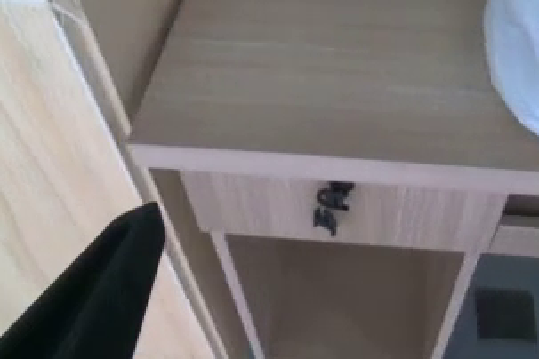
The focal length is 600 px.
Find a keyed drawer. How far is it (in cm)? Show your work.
Location: (340, 210)
Edges: (191, 200), (497, 223)
Apparent size = sqrt((497 - 191)^2 + (223 - 200)^2) = 307 px
Actual size: about 27.7 cm
Distance from the camera = focal length * actual size / apparent size = 600 * 27.7 / 307 = 54.1 cm
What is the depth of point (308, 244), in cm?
108.3
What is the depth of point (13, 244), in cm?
69.3
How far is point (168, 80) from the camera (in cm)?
50.4
